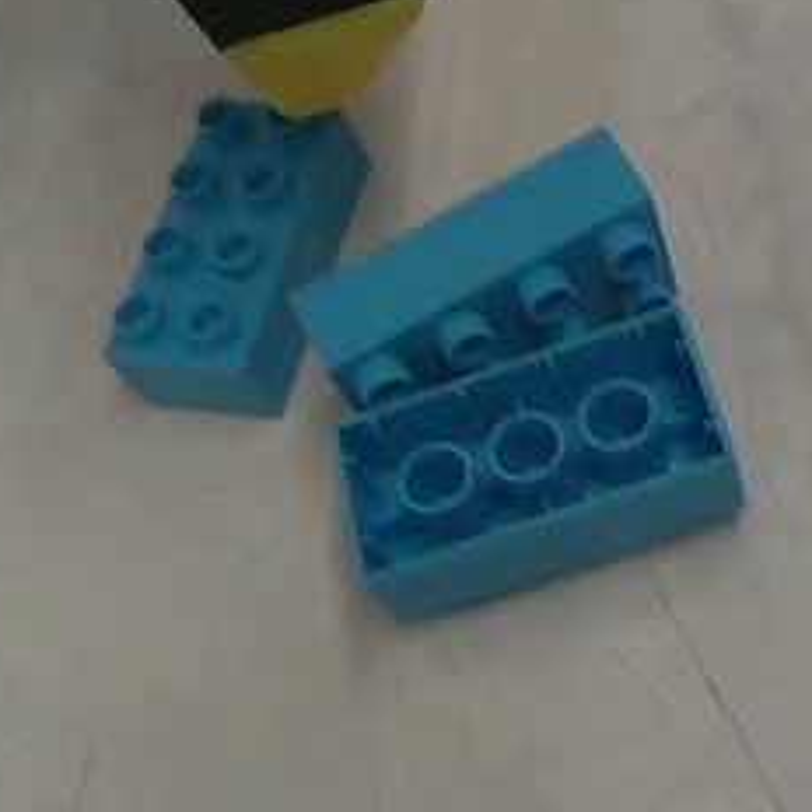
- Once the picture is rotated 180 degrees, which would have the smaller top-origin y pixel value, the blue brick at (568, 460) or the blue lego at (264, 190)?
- the blue brick
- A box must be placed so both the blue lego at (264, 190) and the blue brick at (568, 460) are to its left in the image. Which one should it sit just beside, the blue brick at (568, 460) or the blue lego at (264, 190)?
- the blue brick
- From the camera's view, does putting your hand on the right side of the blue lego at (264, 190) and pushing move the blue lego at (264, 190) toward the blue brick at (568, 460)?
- no
